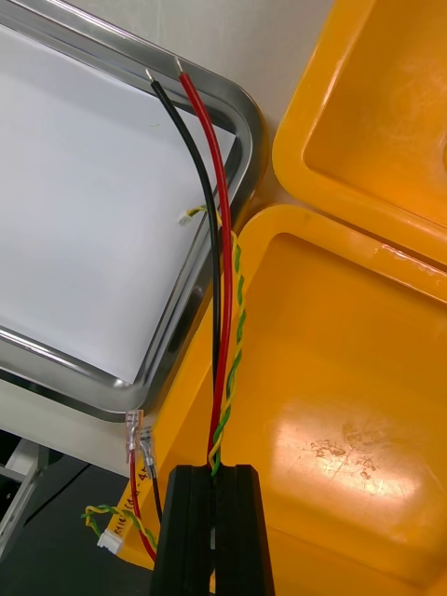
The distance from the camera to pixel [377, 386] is 0.29 metres.
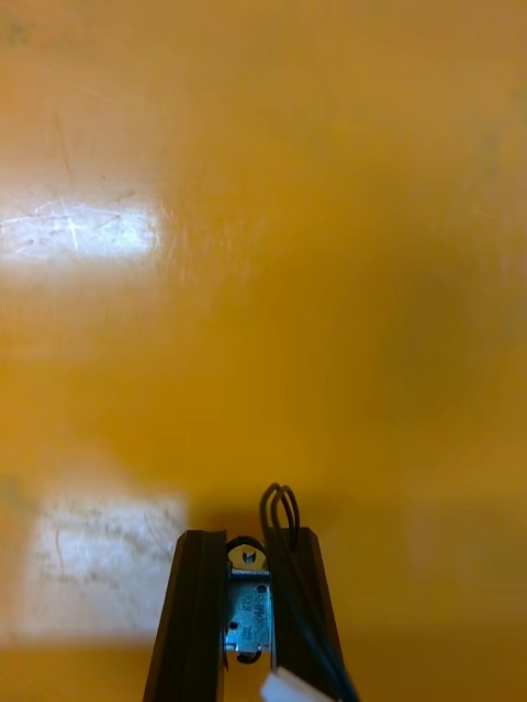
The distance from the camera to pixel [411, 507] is 0.11 metres.
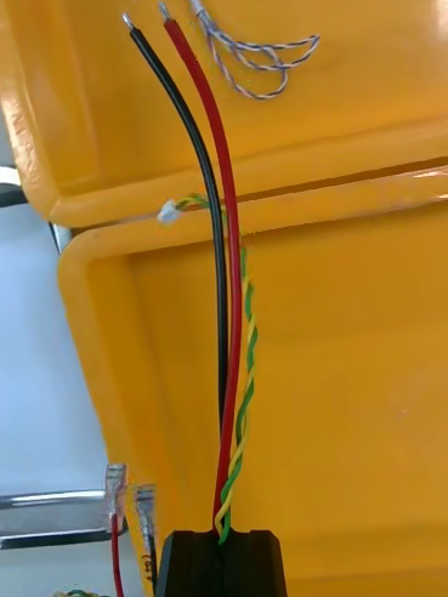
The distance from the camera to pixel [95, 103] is 0.28 metres.
